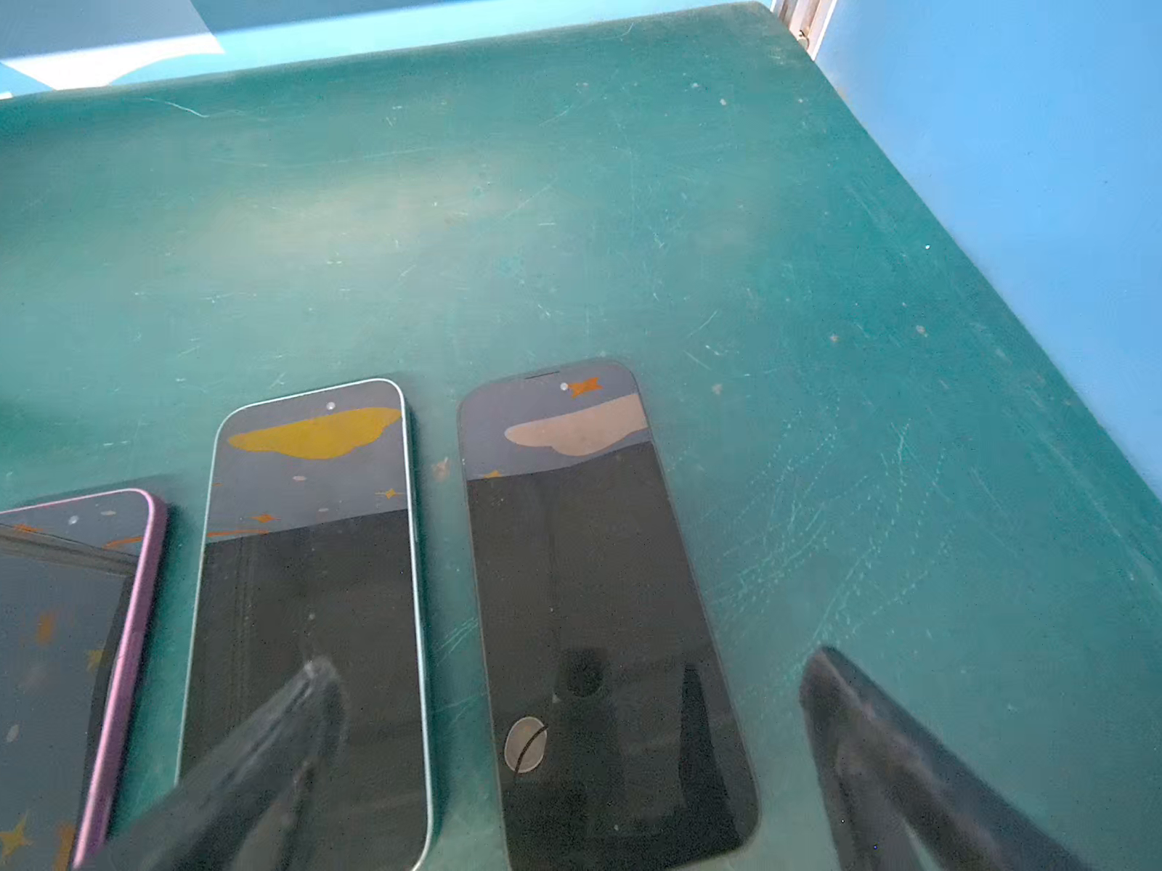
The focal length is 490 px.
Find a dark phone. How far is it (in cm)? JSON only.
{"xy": [620, 757], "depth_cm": 14.1}
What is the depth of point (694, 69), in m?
0.311
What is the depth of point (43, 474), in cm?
18.8
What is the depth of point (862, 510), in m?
0.176
